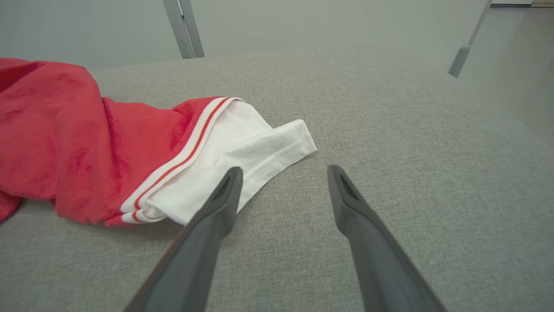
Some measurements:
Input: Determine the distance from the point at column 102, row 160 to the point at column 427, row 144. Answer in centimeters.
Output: 28.3 cm
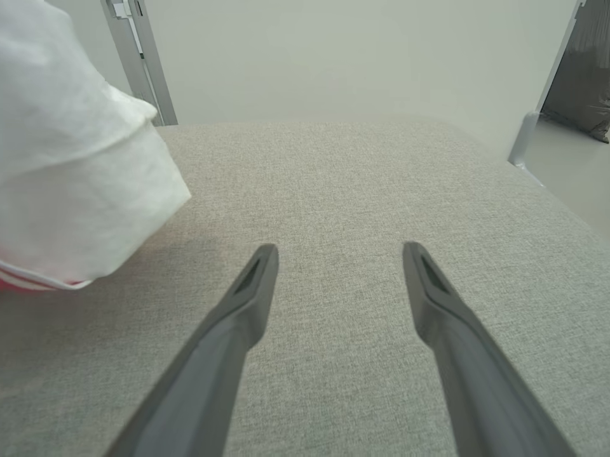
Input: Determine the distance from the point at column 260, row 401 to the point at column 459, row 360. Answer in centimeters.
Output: 12.9 cm
